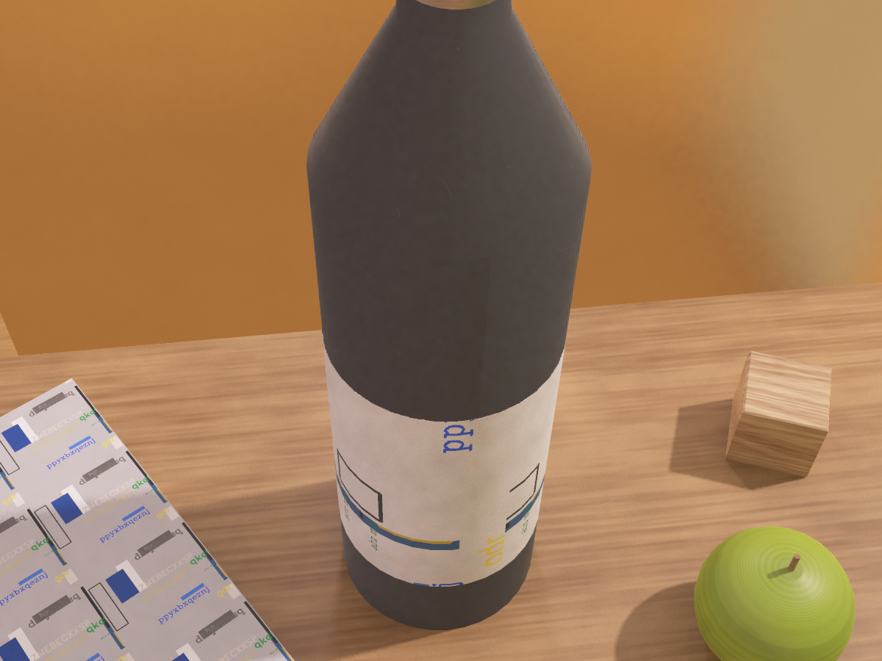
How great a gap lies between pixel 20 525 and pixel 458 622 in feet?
0.661

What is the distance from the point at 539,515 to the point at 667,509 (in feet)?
0.202

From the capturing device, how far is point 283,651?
0.468 metres

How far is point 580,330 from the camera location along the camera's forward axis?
2.001 feet

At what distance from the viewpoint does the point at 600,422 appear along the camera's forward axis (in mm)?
570

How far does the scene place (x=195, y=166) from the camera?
888 mm

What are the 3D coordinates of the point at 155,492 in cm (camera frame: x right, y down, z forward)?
(-13.2, 7.5, 51.8)

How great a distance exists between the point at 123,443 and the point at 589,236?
0.553 meters

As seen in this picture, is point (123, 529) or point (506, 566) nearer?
point (506, 566)

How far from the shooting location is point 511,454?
404 millimetres

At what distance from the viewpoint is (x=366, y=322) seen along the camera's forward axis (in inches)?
13.81

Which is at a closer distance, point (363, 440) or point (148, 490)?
point (363, 440)

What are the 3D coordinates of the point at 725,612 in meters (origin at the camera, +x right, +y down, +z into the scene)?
(0.115, 0.114, 0.452)

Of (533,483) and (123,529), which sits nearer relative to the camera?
(533,483)

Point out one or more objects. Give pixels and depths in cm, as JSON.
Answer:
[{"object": "cube", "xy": [779, 413], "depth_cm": 52.6}]

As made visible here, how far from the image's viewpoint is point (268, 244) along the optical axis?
963mm

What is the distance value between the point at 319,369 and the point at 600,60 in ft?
1.315

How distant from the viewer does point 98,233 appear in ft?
3.046
